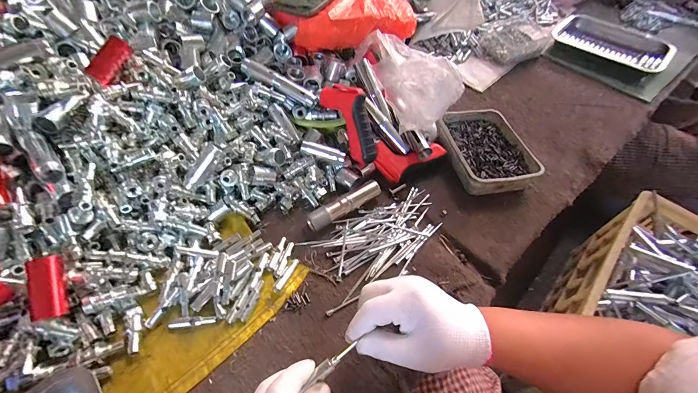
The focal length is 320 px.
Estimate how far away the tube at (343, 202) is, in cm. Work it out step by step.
Opposite edges: (307, 225), (378, 184)
Actual span ≈ 12.3 cm
Apparent span = √((378 − 307)² + (225 − 184)²) = 82 px
Depth = focal length × actual span / apparent span = 320 × 12.3 / 82 = 48.0 cm
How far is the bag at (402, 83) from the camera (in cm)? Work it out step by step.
Opposite edges: (355, 49), (448, 109)
Actual span ≈ 20.2 cm
Apparent span = √((448 − 355)² + (109 − 49)²) = 111 px
Depth = focal length × actual span / apparent span = 320 × 20.2 / 111 = 58.2 cm
